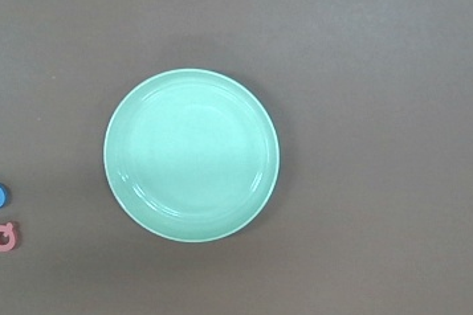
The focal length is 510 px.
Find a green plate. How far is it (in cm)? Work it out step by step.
Position in the image: (192, 144)
Endpoints: (104, 155), (278, 155)
Span in the image = 278 - 104 = 174 px
Real span ≈ 19.8 cm
Depth = focal length × real span / span in the image = 510 × 19.8 / 174 = 58.0 cm
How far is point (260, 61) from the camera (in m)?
0.587
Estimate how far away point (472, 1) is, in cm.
57.5
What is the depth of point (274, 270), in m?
0.625
